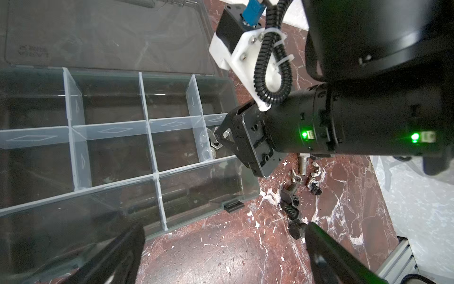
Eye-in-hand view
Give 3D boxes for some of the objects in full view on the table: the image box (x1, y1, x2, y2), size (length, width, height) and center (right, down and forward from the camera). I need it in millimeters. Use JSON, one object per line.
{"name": "black bolt", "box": [281, 202, 298, 219], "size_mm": [34, 14, 18], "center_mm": [124, 130, 327]}

